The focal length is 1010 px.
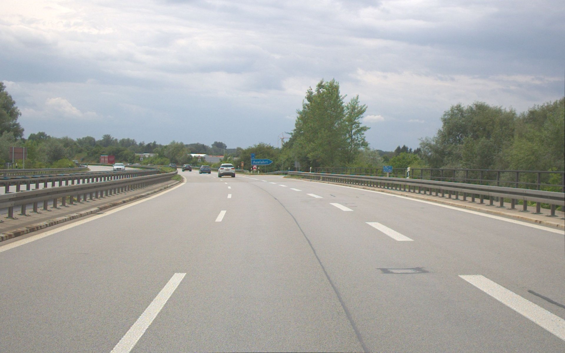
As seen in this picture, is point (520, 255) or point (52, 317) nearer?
point (52, 317)

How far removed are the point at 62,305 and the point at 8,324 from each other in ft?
4.45

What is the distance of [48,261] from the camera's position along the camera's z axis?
15538 mm

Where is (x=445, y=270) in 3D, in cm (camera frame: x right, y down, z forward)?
(229, 135, 1405)

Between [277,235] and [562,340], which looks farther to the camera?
[277,235]

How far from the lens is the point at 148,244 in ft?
61.5

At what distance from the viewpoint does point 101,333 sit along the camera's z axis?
898cm

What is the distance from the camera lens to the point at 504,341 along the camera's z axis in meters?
8.57

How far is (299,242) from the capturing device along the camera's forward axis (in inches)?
750

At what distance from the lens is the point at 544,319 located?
32.1 feet

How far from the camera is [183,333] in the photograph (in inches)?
356

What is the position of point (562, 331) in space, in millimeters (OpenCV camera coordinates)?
(2528, 1410, 9046)

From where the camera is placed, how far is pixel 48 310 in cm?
1037

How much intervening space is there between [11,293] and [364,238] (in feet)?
31.9

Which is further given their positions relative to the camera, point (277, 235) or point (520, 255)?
point (277, 235)

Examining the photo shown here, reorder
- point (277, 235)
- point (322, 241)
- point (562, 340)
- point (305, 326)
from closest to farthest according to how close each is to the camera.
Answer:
point (562, 340)
point (305, 326)
point (322, 241)
point (277, 235)

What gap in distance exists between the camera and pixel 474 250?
17.1 m

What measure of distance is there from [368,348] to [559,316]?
2.51 meters

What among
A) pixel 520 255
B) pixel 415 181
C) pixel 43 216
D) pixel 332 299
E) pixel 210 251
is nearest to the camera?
pixel 332 299

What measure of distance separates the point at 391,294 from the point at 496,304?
1.30m

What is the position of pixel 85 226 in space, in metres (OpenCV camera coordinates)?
(-4.65, 1.27, 24.01)

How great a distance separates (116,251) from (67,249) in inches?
42.8

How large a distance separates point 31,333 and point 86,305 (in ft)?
5.73
